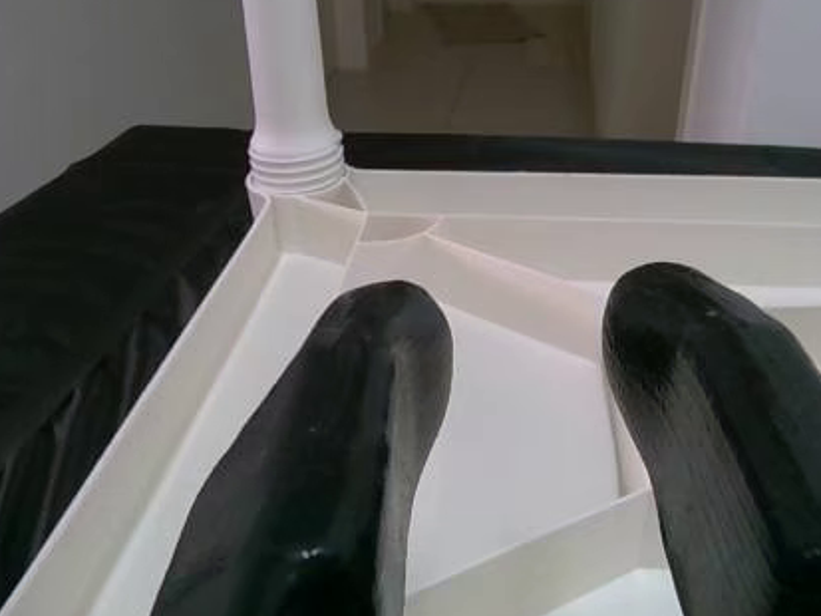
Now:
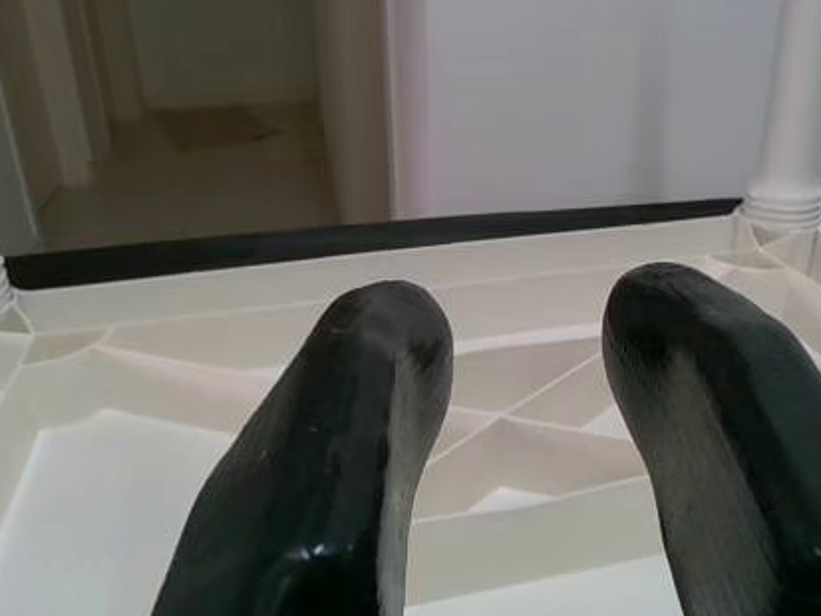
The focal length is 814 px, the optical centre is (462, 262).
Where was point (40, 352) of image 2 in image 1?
[373, 232]
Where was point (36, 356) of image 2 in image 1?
[370, 235]
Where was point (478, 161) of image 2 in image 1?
[797, 87]
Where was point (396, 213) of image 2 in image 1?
[684, 134]
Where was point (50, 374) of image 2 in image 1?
[384, 255]
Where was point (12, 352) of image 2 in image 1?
[349, 228]
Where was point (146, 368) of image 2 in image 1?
[474, 264]
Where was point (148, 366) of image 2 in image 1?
[476, 262]
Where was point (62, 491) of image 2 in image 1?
hidden
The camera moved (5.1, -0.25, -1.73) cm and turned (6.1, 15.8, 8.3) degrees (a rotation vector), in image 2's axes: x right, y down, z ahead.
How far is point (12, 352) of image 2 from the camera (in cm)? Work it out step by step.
In image 1: (349, 228)
Lens distortion: small
With the camera's turn undone = (349, 228) rotated by (-6.1, -15.8, -8.3) degrees = (107, 351)
Shift in x = 107 - 12 = 95 px
Pixels from centre = 107 - 462 = -355 px
Depth = (focal length * move right - pixels from centre * move ahead) / shift = (814 * 5.1 - (-355) * (-1.73)) / 95 = (4151.4 - 614.15) / 95 = 3537.25 / 95 = 37.2 cm
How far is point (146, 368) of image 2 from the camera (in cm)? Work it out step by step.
In image 1: (474, 264)
Lens distortion: small
With the camera's turn undone = (474, 264) rotated by (-6.1, -15.8, -8.3) degrees = (251, 368)
Shift in x = 251 - 146 = 105 px
Pixels from centre = 251 - 462 = -211 px
Depth = (focal length * move right - pixels from centre * move ahead) / shift = (814 * 5.1 - (-211) * (-1.73)) / 105 = (4151.4 - 365.03) / 105 = 3786.37 / 105 = 36.1 cm
